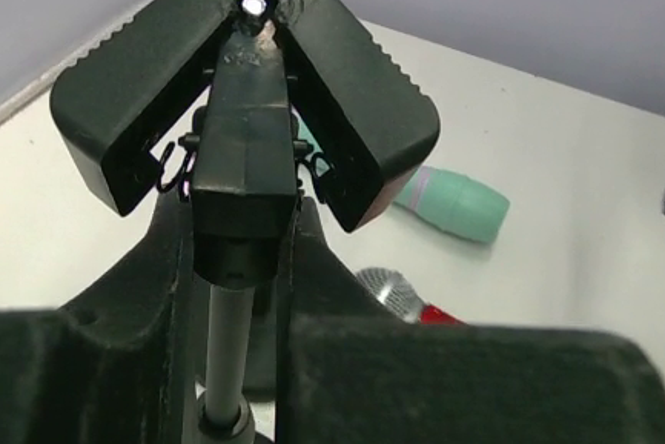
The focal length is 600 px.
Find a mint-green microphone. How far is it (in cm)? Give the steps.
Position in the image: (449, 200)
Endpoints: (439, 229), (466, 175)
Span in the image = √((466 - 439)² + (229 - 175)²) = 60 px
Physical span ≈ 4.5 cm
Depth = focal length · physical span / span in the image = 600 · 4.5 / 60 = 45.0 cm
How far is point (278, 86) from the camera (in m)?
0.101
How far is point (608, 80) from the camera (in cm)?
65.7
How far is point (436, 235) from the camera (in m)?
0.465
